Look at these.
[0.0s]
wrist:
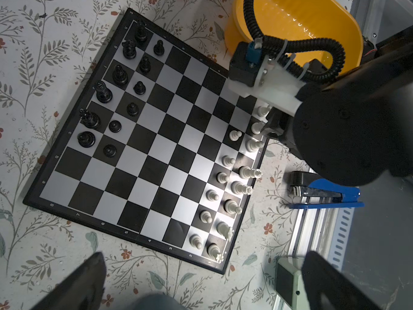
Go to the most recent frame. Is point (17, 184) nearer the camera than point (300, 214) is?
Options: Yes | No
Yes
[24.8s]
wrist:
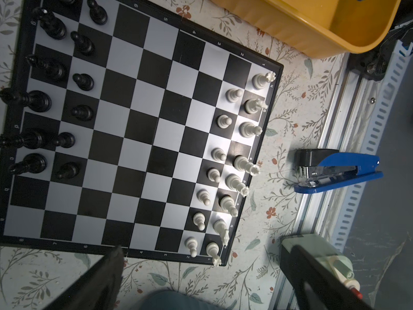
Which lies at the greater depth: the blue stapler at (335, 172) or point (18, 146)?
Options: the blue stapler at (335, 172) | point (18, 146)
the blue stapler at (335, 172)
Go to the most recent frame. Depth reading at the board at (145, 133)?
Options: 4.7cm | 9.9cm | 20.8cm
20.8cm
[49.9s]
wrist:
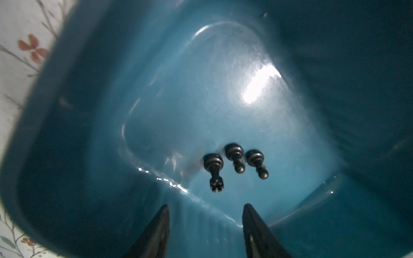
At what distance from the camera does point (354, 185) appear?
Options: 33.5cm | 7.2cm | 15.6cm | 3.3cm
15.6cm
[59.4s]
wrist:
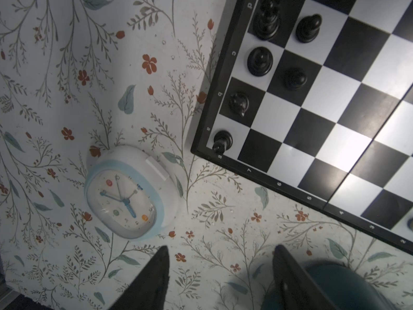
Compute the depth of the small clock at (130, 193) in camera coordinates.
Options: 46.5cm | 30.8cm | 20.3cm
20.3cm
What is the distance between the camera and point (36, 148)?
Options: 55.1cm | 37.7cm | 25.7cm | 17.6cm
25.7cm
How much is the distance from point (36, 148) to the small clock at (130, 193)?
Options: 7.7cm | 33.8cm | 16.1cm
16.1cm
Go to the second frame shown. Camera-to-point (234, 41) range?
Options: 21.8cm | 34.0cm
21.8cm
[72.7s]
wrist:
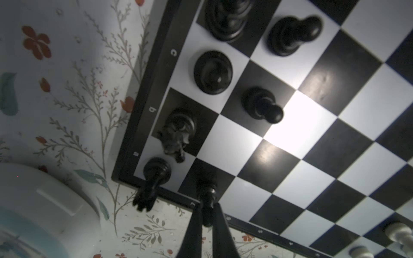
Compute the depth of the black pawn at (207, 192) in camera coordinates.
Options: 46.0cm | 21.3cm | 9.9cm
9.9cm
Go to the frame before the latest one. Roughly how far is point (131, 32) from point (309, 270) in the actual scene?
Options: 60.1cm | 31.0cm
31.0cm
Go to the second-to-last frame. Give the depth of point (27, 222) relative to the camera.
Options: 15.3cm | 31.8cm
31.8cm
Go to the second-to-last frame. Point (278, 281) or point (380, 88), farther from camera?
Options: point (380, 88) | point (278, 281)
point (380, 88)
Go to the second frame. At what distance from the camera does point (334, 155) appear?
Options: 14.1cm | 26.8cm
26.8cm
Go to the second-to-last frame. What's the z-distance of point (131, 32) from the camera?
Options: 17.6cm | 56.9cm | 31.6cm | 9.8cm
17.6cm
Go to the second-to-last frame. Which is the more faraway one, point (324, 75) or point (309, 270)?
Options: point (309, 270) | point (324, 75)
point (309, 270)
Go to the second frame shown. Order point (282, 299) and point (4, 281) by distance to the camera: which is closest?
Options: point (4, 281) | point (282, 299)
point (4, 281)
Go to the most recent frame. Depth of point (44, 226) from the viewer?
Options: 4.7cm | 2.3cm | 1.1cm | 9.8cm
9.8cm
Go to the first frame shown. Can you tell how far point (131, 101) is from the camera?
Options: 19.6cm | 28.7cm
28.7cm
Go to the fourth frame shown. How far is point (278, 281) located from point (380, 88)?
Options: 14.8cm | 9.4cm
14.8cm
